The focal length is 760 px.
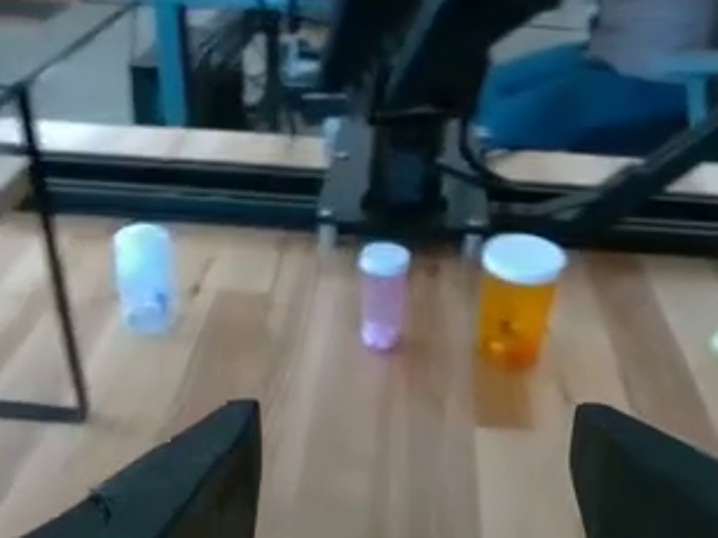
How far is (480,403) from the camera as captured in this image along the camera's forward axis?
16.44 inches

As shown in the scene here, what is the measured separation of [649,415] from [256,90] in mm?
2278

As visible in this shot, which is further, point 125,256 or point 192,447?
point 125,256

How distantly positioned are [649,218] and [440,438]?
28.2 cm

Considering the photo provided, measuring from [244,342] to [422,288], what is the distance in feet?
0.430

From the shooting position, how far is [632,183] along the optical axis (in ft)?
1.777

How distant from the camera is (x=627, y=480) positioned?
0.088 metres

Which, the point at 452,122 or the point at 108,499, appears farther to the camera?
the point at 452,122

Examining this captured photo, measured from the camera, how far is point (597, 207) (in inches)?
21.73

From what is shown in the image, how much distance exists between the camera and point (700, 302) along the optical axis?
51.3 centimetres

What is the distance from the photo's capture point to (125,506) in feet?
0.230

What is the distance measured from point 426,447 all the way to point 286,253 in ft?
0.695

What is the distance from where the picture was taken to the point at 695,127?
52.5 cm

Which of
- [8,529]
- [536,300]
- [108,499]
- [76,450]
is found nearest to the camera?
[108,499]

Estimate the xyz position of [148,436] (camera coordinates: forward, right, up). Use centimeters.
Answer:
(38.8, -10.9, -8.7)

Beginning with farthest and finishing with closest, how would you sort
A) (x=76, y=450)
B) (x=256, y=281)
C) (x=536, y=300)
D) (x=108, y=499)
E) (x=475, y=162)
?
(x=475, y=162) → (x=256, y=281) → (x=536, y=300) → (x=76, y=450) → (x=108, y=499)

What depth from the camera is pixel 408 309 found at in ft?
1.627

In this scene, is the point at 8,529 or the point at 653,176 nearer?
the point at 8,529

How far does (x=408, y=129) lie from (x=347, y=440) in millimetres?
248

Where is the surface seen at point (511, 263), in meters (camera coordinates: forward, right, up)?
(0.424, 0.085, 0.003)

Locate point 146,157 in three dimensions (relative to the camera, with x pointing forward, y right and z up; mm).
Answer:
(643, -179, 93)

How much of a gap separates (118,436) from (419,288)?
8.81 inches

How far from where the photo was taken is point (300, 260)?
54.4 cm
